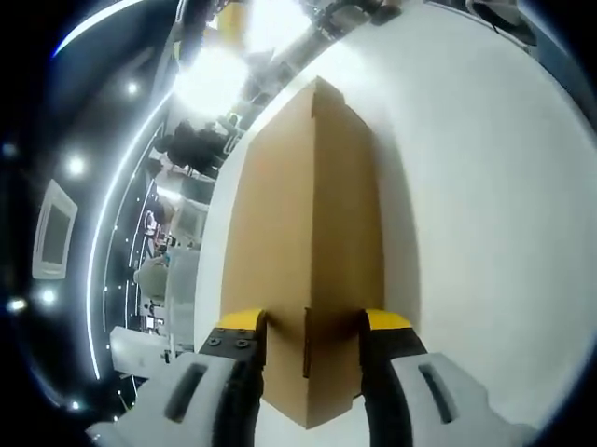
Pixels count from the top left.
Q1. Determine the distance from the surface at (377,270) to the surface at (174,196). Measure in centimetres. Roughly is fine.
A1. 279 cm.

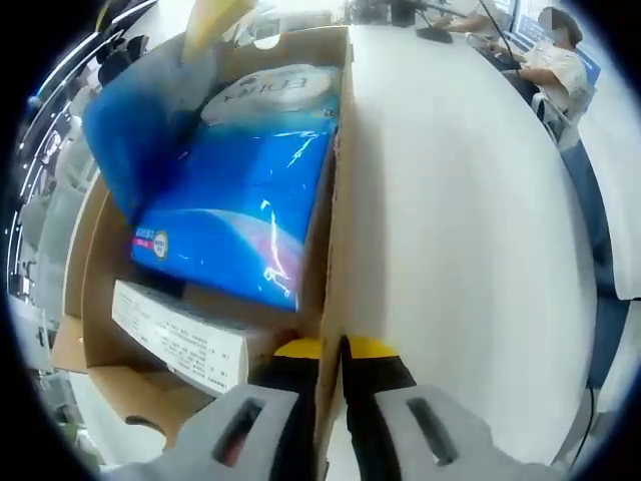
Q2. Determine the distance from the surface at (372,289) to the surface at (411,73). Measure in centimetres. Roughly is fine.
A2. 28 cm.

